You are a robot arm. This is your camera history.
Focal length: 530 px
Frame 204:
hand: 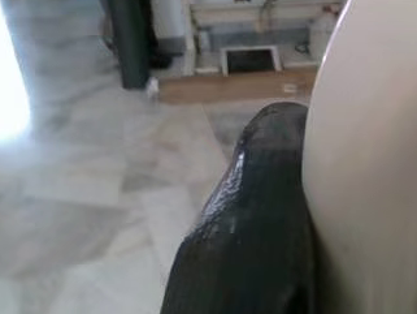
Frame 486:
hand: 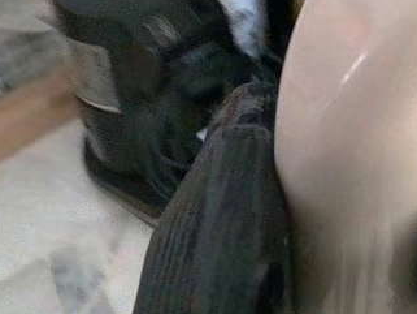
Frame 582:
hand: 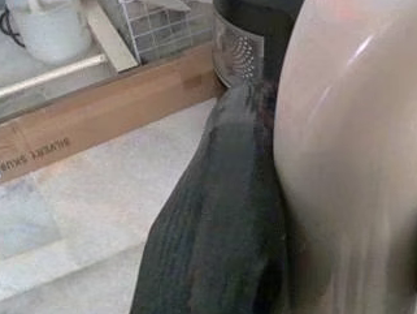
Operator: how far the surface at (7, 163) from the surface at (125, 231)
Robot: ~25.4 cm
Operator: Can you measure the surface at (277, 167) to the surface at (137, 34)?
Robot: ~110.5 cm
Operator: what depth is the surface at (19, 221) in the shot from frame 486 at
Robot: ~98.0 cm
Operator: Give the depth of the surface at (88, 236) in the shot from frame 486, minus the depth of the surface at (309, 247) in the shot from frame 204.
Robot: 88.1 cm
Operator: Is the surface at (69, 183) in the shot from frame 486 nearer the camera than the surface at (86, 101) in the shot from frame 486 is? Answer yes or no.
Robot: no
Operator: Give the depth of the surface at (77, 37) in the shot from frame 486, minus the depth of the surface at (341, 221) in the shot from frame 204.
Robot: 71.5 cm
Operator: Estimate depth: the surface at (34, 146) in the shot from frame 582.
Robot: ~98.5 cm
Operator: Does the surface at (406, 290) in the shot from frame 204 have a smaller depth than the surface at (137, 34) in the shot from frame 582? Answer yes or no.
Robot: yes
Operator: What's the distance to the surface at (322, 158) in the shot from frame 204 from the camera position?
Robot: ~5.9 cm
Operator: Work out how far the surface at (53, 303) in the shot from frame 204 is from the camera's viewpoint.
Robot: ~118.8 cm
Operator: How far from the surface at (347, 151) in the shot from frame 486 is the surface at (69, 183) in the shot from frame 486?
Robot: ~100.2 cm
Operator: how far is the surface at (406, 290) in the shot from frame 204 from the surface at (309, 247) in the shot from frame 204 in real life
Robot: ~1.5 cm
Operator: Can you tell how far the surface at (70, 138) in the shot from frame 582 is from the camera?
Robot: ~100.2 cm
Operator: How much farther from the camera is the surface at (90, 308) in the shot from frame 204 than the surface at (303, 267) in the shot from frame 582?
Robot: 108.9 cm
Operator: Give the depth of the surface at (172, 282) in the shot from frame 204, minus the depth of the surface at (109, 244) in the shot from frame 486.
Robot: -86.4 cm
